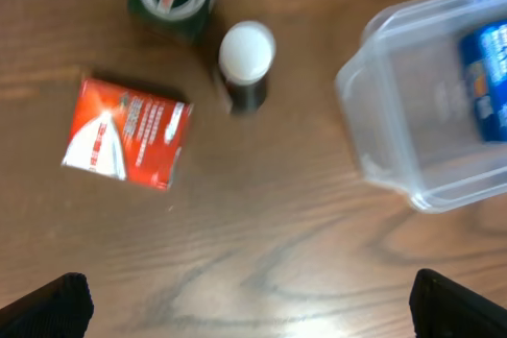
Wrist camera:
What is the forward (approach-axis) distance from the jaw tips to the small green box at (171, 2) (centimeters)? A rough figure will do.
23 cm

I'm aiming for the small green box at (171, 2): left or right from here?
left

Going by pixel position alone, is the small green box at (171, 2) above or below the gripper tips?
above

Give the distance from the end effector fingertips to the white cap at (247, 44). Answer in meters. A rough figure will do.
0.14 m

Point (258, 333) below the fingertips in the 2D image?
yes

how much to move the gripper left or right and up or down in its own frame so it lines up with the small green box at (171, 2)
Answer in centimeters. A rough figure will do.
left 6 cm, up 7 cm

